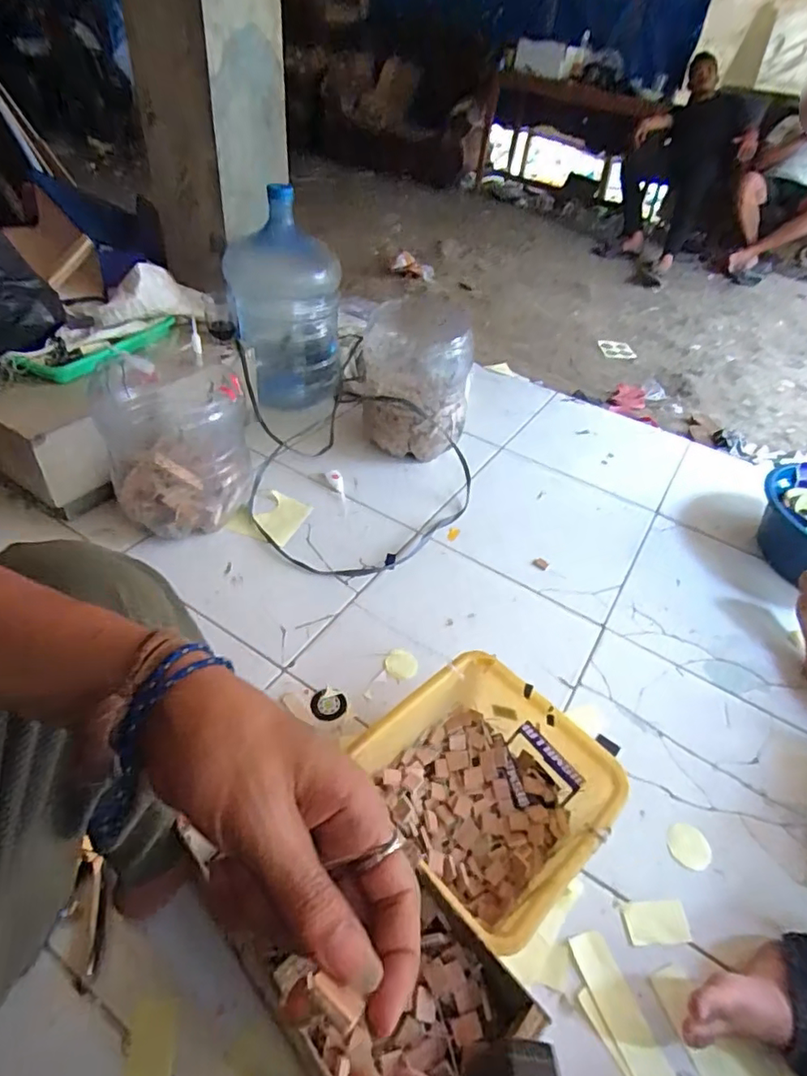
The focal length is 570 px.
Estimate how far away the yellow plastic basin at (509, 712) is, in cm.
73.9
